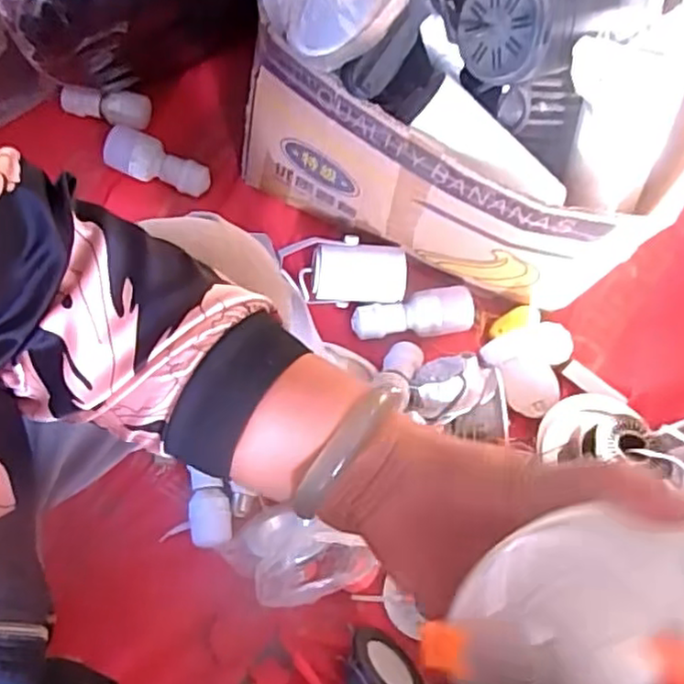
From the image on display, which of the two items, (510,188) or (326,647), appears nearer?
(510,188)

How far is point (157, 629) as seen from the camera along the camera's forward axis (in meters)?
0.748

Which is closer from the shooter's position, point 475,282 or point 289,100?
point 289,100

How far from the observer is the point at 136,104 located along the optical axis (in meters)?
0.914

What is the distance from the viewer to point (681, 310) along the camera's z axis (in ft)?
3.104

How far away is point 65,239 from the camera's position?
29.3 centimetres

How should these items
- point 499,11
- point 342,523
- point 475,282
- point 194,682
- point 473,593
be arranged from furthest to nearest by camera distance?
point 475,282
point 194,682
point 499,11
point 342,523
point 473,593

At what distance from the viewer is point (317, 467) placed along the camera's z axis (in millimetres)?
294

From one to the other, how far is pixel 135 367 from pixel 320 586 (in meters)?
0.480

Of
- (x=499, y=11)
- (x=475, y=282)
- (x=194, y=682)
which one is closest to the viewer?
(x=499, y=11)

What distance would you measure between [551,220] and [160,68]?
22.96 inches

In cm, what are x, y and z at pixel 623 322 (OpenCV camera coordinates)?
(34.5, -2.1, 92.1)

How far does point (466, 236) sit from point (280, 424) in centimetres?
52.5

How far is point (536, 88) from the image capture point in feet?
2.417

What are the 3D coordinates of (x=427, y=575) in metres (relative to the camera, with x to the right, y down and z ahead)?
(0.033, 0.096, 0.277)

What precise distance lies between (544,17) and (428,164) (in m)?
0.148

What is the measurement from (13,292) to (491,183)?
19.07 inches

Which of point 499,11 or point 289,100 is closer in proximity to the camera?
point 499,11

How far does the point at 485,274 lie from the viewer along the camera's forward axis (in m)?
0.838

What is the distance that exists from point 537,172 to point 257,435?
0.538 m

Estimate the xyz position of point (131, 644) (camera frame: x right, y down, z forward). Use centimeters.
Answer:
(-25.3, 36.2, 74.5)

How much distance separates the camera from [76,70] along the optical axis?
74.1 cm

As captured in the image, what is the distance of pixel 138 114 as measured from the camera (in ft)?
3.017
